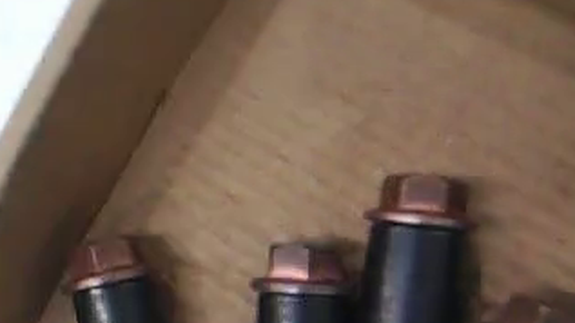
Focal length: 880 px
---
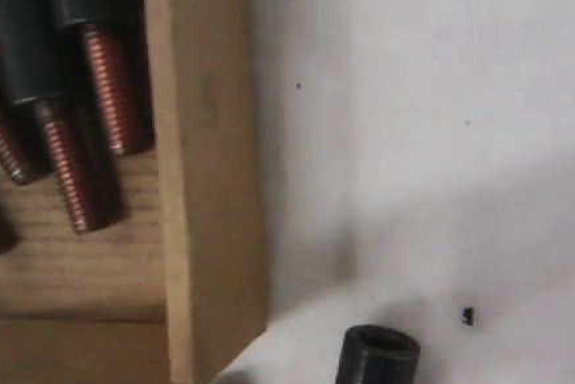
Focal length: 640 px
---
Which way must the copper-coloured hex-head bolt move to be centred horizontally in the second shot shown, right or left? right
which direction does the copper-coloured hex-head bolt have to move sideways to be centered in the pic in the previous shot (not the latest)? left
